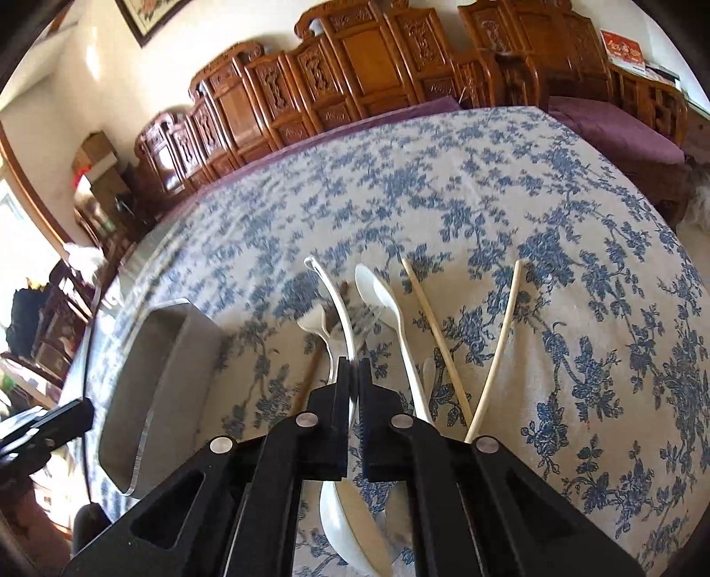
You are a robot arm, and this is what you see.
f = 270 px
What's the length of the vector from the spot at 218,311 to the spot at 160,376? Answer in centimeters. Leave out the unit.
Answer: 12
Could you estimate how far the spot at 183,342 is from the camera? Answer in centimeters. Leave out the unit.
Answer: 21
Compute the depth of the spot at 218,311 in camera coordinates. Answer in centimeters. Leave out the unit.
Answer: 31
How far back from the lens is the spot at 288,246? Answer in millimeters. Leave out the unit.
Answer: 330
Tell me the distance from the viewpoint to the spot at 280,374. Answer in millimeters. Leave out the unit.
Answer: 215
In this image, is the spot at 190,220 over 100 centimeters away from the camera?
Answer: Nope
